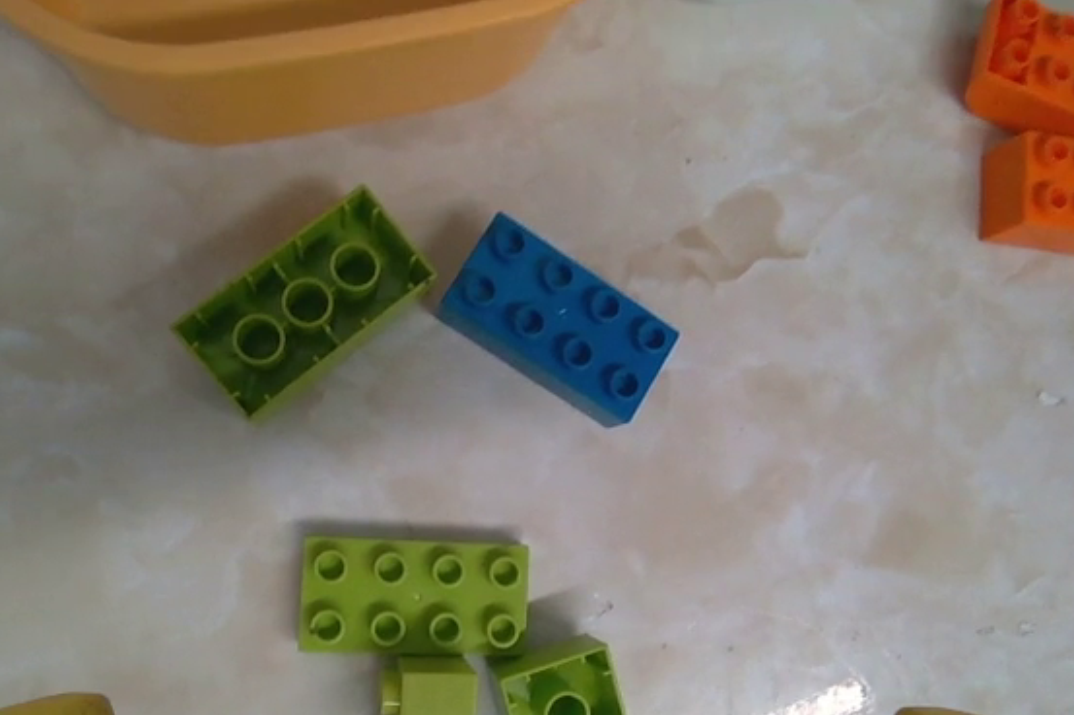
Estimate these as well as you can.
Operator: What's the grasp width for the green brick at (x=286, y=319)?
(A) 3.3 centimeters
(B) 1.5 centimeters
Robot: (A) 3.3 centimeters
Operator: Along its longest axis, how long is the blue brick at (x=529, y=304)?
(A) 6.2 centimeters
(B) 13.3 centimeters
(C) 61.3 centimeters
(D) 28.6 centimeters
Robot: (A) 6.2 centimeters
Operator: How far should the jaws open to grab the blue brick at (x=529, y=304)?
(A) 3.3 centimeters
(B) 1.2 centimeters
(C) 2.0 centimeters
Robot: (A) 3.3 centimeters
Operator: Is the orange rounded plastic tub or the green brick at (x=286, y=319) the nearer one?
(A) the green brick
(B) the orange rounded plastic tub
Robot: (B) the orange rounded plastic tub
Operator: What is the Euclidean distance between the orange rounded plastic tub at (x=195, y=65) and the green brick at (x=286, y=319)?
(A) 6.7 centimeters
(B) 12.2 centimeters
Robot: (A) 6.7 centimeters
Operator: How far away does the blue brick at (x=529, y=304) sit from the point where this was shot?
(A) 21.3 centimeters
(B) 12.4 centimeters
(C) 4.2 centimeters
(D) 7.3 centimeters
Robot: (A) 21.3 centimeters
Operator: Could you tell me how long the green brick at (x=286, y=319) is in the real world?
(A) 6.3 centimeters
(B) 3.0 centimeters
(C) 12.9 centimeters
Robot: (A) 6.3 centimeters
